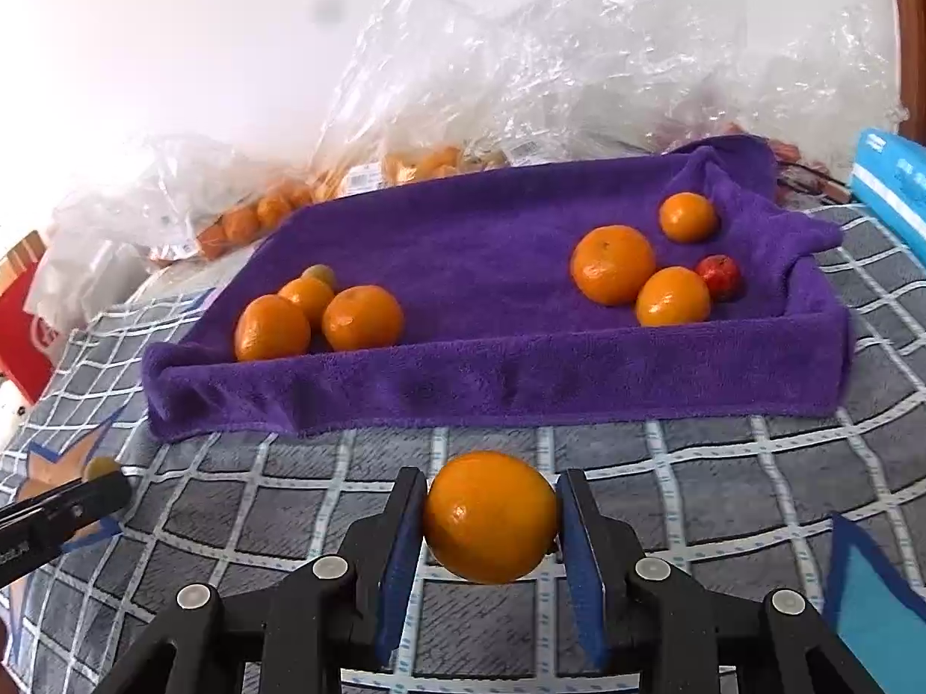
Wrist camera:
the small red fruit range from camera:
20.5 centimetres.
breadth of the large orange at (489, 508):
3.2 centimetres.
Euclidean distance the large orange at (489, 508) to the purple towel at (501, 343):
7.7 centimetres.
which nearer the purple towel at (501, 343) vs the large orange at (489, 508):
The large orange.
